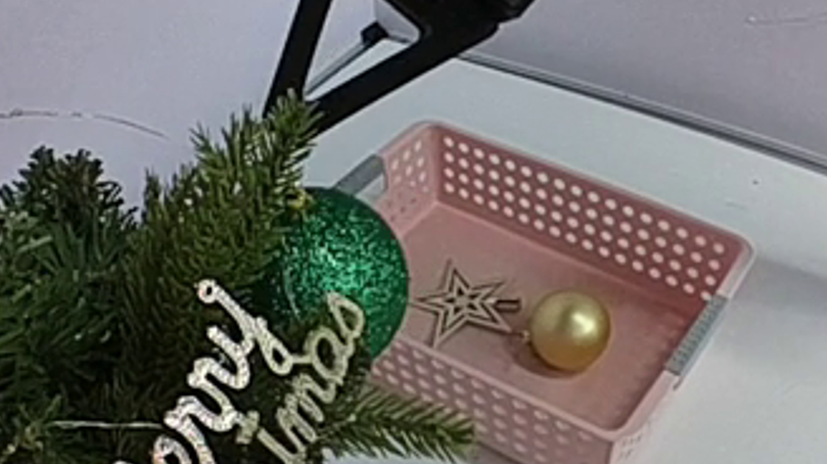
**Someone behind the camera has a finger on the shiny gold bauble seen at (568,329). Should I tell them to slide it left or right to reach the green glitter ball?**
left

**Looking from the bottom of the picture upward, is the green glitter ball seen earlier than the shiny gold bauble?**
no

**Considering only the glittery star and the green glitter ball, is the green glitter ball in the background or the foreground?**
the foreground

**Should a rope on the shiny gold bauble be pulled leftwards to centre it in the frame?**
yes

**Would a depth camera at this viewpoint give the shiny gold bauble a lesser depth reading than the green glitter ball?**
no

